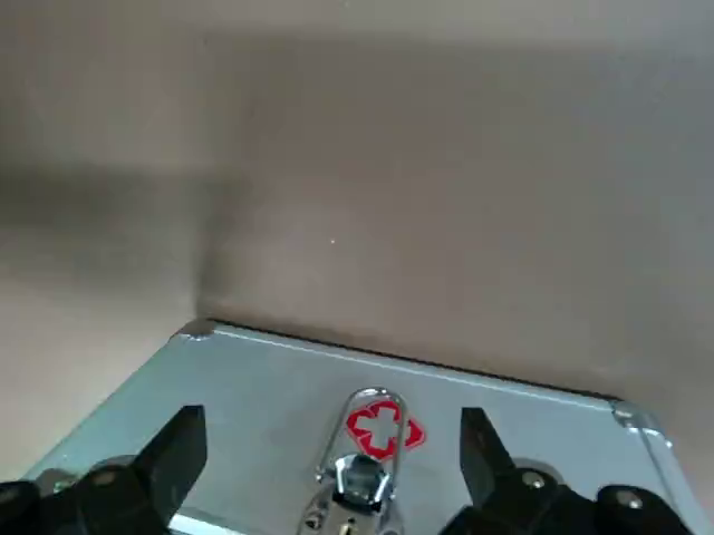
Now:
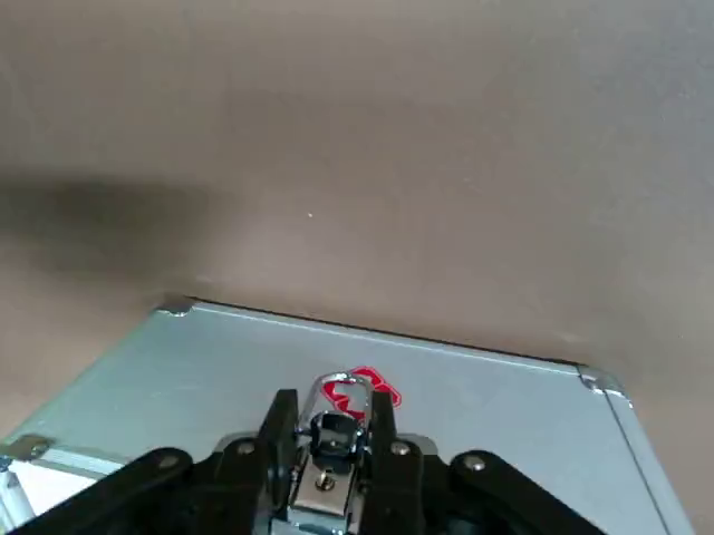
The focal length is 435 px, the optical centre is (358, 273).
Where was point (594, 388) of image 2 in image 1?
[628, 426]
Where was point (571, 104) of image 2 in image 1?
[610, 131]
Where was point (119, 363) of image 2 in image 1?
[141, 393]
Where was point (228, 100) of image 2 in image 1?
[250, 126]
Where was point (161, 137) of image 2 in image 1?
[183, 162]
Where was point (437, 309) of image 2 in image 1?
[463, 337]
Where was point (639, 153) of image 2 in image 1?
[684, 183]
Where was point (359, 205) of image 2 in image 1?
[383, 232]
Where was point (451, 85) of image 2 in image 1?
[480, 112]
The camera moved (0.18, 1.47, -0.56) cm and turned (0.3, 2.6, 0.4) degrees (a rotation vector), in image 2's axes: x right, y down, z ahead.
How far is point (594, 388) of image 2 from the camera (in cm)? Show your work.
In image 1: (628, 426)
Lens distortion: small
Corrected for the turn = (628, 426) rotated by (-0.3, -2.6, -0.4) degrees = (603, 423)
Disparity in y = 423 - 388 = 35 px
Pixels from centre = 423 - 273 = 150 px
Depth = (focal length × move down - pixels from centre × move ahead) / disparity = (435 × 1.47 - 150 × (-0.56)) / 35 = (639.45 - (-84)) / 35 = 723.45 / 35 = 20.7 cm
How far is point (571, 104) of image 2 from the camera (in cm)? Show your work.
In image 1: (610, 131)
Lens distortion: small
Corrected for the turn = (610, 131) rotated by (-0.3, -2.6, -0.4) degrees = (583, 135)
Disparity in y = 135 - 104 = 31 px
Pixels from centre = 135 - 273 = -138 px
Depth = (focal length × move down - pixels from centre × move ahead) / disparity = (435 × 1.47 - (-138) × (-0.56)) / 31 = (639.45 - 77.28) / 31 = 562.17 / 31 = 18.1 cm
